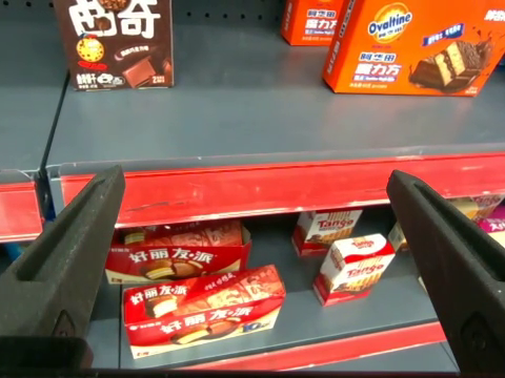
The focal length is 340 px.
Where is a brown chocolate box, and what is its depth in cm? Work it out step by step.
Position in the image: (115, 30)
Opposite edges: (63, 45), (172, 45)
Size in the image = 172 - 63 = 109 px
Real size ≈ 8.9 cm
Distance = focal length * real size / size in the image = 340 * 8.9 / 109 = 27.8 cm
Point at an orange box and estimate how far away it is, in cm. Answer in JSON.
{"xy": [415, 46], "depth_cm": 32.4}
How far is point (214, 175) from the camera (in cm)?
25.4
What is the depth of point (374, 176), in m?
0.285
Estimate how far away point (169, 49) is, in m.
0.301
